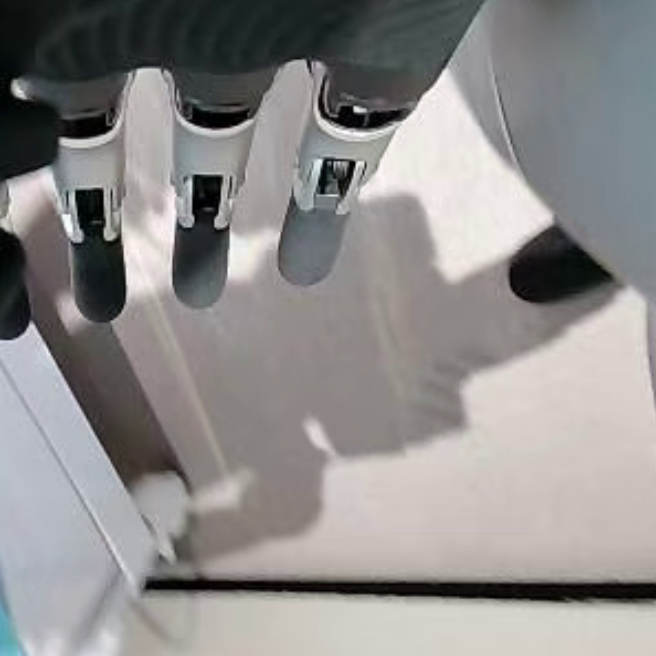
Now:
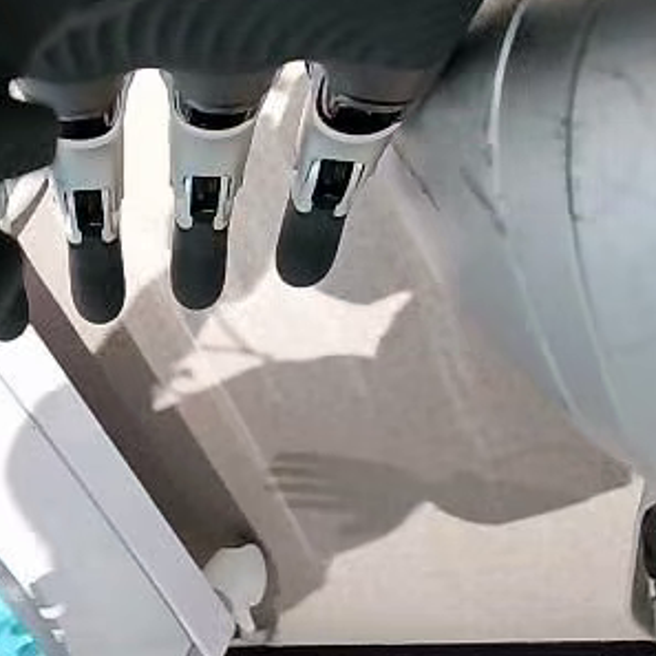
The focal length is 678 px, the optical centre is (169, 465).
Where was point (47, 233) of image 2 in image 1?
out of view
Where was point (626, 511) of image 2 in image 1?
[522, 460]
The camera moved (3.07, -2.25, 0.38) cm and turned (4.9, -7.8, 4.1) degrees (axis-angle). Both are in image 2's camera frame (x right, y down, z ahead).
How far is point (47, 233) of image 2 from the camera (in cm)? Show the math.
In image 1: out of view, so can't triangulate
Depth by eye ≈ 77.4 cm
